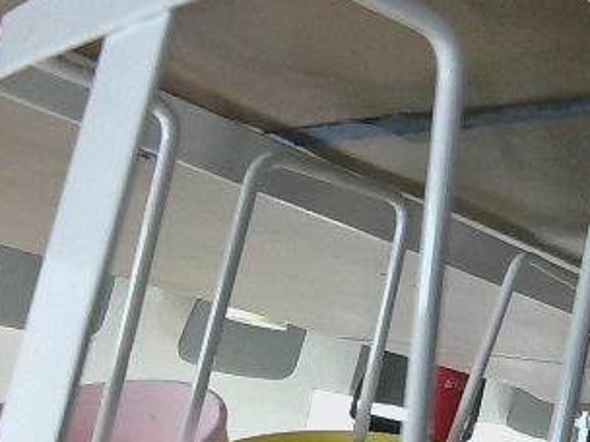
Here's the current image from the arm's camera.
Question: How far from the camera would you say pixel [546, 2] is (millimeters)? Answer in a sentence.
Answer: Relative to the camera, pixel [546, 2] sits at a depth of 125 mm.

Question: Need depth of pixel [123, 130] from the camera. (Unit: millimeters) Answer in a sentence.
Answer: Pixel [123, 130] sits 126 mm from the camera.

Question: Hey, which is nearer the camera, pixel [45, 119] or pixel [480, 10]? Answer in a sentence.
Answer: Of pixel [45, 119] and pixel [480, 10], nearest the camera position is pixel [480, 10].

